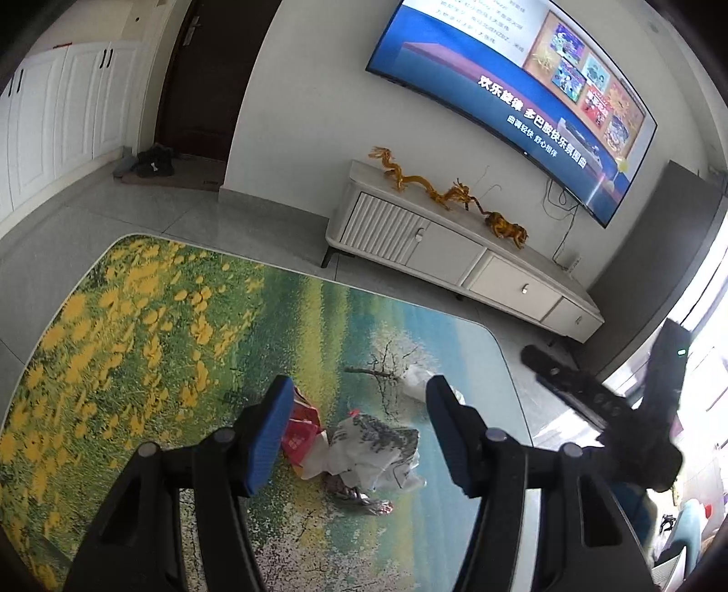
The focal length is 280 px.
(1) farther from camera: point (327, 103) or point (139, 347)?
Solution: Point (327, 103).
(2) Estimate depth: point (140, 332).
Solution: 205 mm.
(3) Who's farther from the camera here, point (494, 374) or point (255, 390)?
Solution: Point (494, 374).
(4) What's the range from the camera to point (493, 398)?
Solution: 317 mm.
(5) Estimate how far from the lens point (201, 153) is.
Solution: 1573 mm.
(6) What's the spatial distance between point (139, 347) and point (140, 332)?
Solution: 18 mm.
